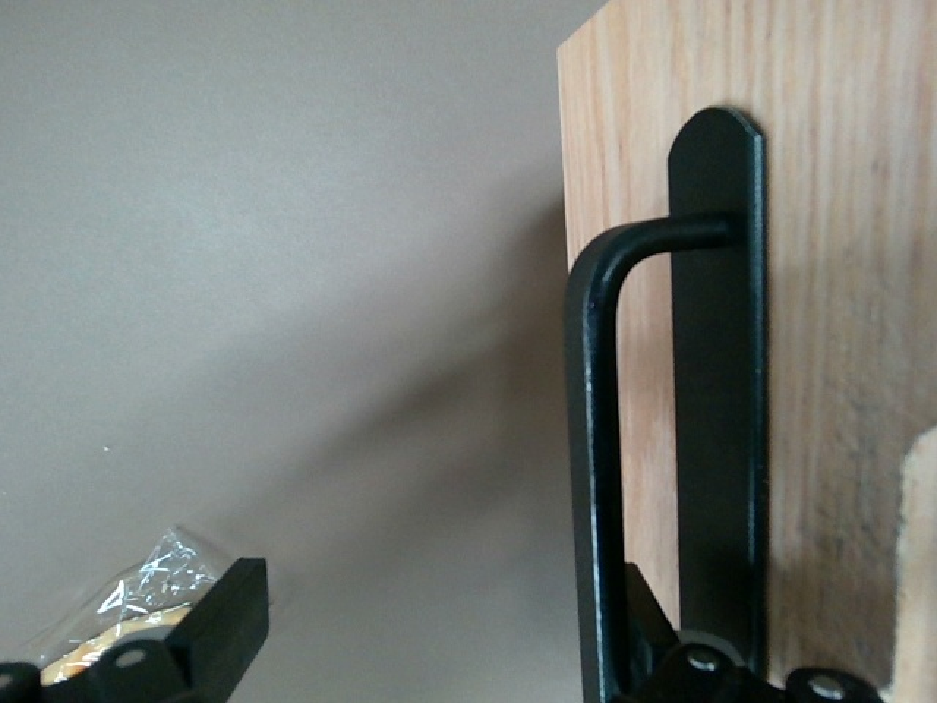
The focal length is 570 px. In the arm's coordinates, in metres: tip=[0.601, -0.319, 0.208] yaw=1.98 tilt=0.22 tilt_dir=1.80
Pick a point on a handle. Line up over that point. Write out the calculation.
Handle: pixel (595, 441)
Spot straight below the gripper: (382, 377)
Offset right in the picture: about 0.027 m
Offset up in the picture: about 0.045 m, after correcting for the viewing angle (in raw pixels, the point is below the landing spot)
Picture right, in the arm's axes = (cos(yaw), sin(yaw)) = (cos(1.98), sin(1.98)) = (-0.398, 0.917)
Picture up, in the arm's axes = (-sin(yaw), cos(yaw)) = (-0.917, -0.398)
Move = offset right * picture right + offset up * picture up = 0.027 * (-0.398, 0.917) + 0.045 * (-0.917, -0.398) = (-0.052, 0.007) m
New position = tip + move = (0.601, -0.319) + (-0.052, 0.007) = (0.549, -0.312) m
Distance to move = sqrt((-0.052)^2 + 0.007^2) = 0.052 m
Already lined up (within 0.02 m)? 0.052 >= 0.02, so no
